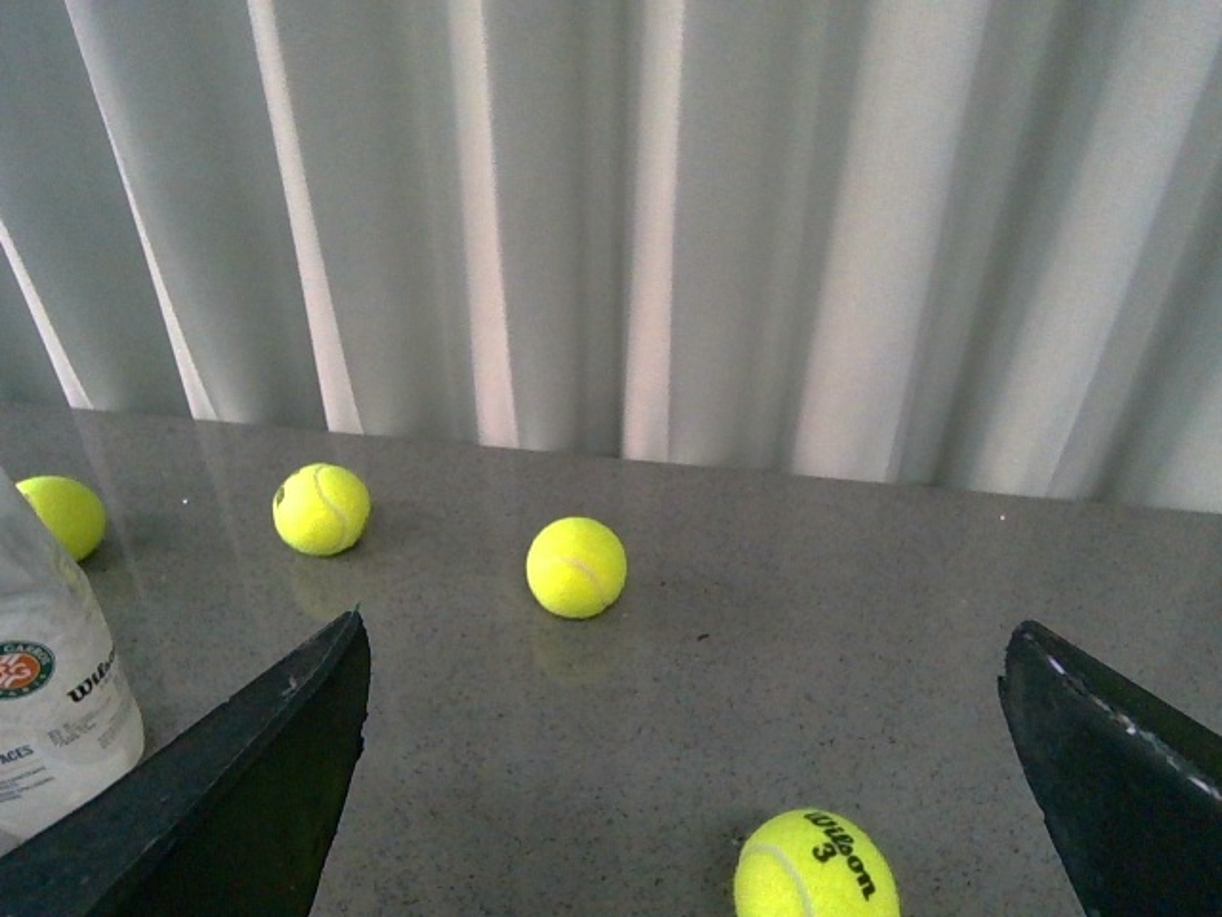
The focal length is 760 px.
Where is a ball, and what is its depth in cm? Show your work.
Position in the image: (808, 864)
Opposite edges: (739, 862), (884, 862)
Apparent span = 884 - 739 = 145 px
Physical span: about 5.9 cm
Depth = focal length * physical span / apparent span = 760 * 5.9 / 145 = 30.9 cm
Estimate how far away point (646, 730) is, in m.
0.438
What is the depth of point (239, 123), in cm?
61.6
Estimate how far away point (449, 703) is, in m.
0.452
